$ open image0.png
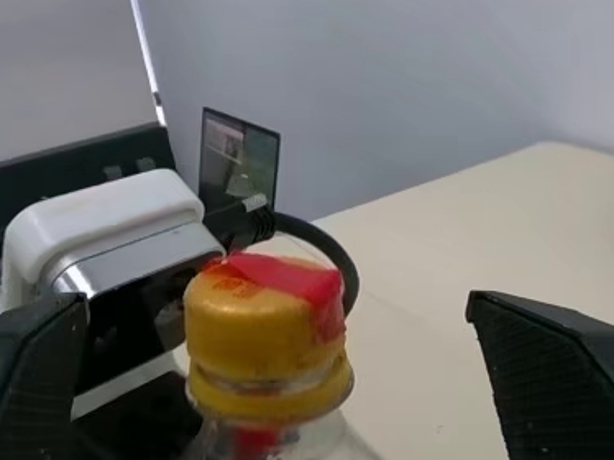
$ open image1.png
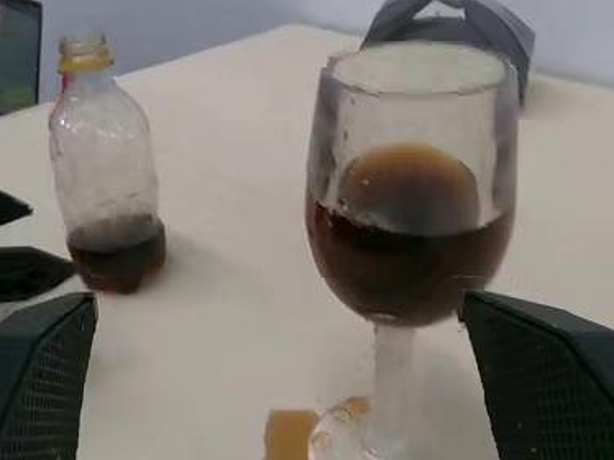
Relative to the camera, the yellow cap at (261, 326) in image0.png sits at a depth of 9.2 cm.
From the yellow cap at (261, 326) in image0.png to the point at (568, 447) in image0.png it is 4.1 cm.
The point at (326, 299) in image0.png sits 9.7 cm from the camera.
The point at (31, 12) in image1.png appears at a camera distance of 81.3 cm.
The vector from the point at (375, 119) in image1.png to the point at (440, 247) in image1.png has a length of 4.1 cm.
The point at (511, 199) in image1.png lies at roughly 20.7 cm from the camera.
